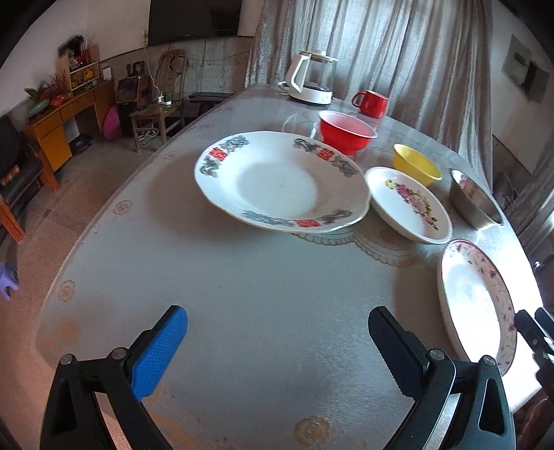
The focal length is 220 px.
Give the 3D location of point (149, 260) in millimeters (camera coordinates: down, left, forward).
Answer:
(31, 120, 176)

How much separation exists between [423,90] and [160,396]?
6.876ft

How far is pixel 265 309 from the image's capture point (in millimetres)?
164

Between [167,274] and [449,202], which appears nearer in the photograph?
[167,274]

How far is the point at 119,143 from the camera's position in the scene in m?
1.854

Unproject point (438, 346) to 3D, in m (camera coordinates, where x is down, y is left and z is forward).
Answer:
(0.120, -0.168, 0.151)

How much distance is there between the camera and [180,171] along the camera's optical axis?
0.271 m

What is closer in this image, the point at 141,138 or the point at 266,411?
the point at 266,411

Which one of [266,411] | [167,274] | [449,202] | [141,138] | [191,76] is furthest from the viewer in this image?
[141,138]

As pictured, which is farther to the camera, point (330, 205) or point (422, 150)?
point (422, 150)

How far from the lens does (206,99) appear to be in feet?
5.191

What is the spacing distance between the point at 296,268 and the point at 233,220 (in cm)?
8.2

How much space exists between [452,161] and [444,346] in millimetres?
731

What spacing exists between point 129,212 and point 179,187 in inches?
2.75

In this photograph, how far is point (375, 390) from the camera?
4.87 inches

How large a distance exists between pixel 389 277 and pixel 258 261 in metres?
0.137

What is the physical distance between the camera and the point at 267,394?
11.8 centimetres

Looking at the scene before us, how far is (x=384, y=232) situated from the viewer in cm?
24.7

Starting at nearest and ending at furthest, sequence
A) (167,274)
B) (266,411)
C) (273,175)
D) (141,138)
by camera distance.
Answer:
1. (266,411)
2. (167,274)
3. (273,175)
4. (141,138)

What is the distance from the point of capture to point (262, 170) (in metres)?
0.276

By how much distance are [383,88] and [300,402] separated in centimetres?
202.0

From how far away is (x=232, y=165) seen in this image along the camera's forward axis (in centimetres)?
25.8

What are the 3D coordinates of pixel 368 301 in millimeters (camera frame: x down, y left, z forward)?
(70, -86, 180)
